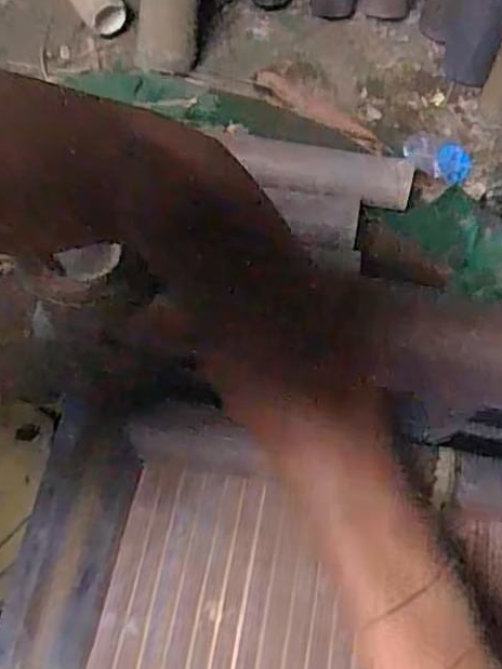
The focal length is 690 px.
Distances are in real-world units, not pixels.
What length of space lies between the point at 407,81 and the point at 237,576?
812 mm

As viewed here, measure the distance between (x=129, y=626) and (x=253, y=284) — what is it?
22.5 cm

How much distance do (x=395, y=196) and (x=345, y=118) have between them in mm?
150

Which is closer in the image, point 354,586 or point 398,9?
point 354,586

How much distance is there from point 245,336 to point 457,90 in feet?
2.255

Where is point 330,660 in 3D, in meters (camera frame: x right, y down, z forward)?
(0.048, 0.196, 0.429)

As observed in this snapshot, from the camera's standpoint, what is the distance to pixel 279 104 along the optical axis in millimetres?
953

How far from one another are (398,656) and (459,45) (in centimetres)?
95.1

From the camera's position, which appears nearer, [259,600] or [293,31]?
[259,600]

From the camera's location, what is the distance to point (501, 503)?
470 mm

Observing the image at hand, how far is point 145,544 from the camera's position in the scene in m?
0.461

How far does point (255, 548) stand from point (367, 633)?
0.175 meters

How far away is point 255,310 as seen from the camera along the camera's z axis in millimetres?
450

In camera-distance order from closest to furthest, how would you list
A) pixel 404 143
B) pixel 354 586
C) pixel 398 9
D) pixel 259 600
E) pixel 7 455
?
pixel 354 586
pixel 259 600
pixel 7 455
pixel 404 143
pixel 398 9

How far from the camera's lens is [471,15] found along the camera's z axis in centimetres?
96.5

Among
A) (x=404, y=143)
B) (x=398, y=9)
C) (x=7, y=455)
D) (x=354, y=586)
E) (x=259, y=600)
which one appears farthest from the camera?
(x=398, y=9)

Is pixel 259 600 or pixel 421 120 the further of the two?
pixel 421 120

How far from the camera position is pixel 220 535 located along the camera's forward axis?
0.459 metres

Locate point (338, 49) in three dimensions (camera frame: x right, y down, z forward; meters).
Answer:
(0.135, -0.444, 1.052)

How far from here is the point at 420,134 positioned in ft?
3.088

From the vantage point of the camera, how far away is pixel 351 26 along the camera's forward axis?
1.019m

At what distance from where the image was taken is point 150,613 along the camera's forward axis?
44.7 centimetres

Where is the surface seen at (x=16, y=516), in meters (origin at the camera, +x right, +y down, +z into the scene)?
(-0.167, 0.129, 0.510)
